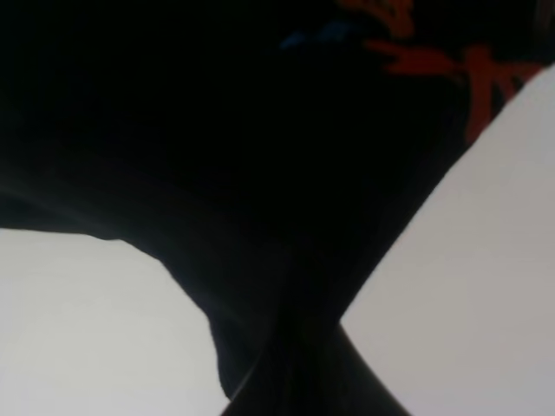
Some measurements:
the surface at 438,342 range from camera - 29.6 cm
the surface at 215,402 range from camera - 31.8 cm
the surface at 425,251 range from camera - 28.1 cm
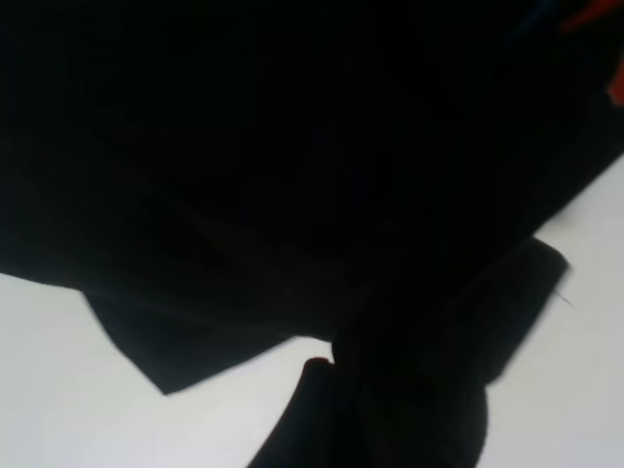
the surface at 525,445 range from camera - 23.0 cm
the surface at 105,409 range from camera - 26.1 cm
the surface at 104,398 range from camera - 25.9 cm
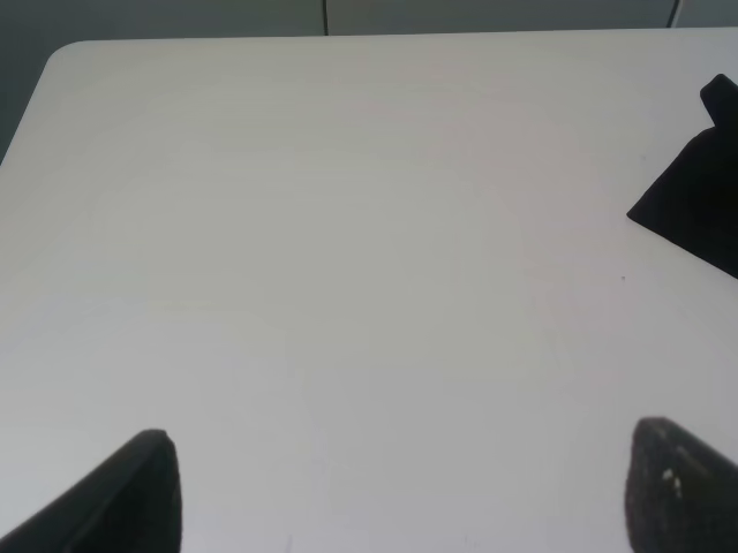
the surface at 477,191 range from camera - 51.5 cm
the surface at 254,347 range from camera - 42.6 cm
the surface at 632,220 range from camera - 49.8 cm
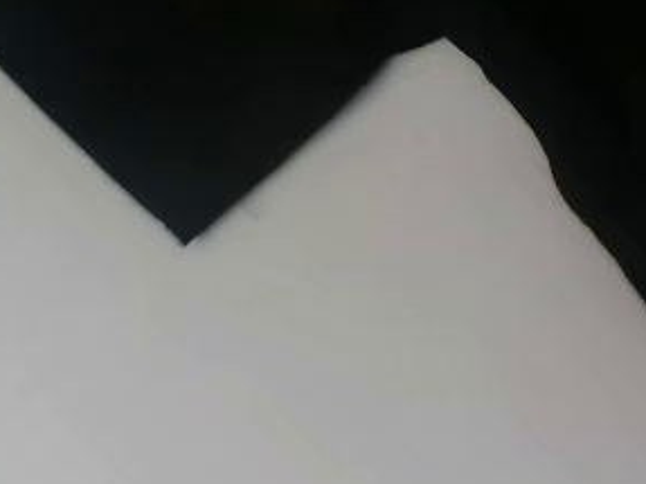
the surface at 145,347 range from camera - 29.1 cm
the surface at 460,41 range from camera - 28.6 cm
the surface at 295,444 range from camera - 28.5 cm
